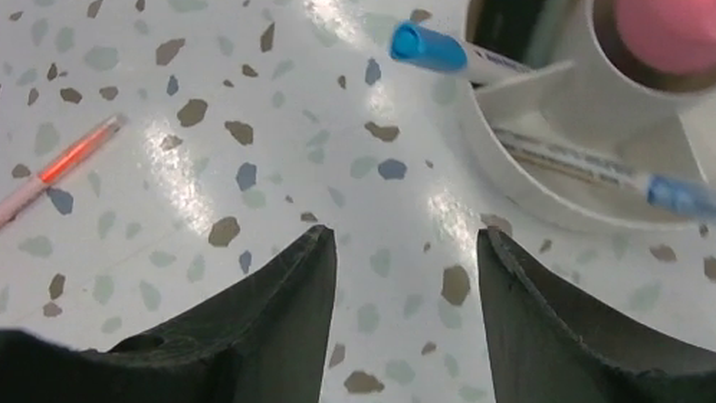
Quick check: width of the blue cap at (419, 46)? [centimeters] 1.1 cm, roughly.
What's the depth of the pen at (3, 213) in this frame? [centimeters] That's 31.0 cm.
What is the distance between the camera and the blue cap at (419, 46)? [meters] Roughly 0.164 m from the viewpoint.
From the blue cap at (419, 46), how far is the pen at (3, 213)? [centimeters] Close to 27.7 cm.
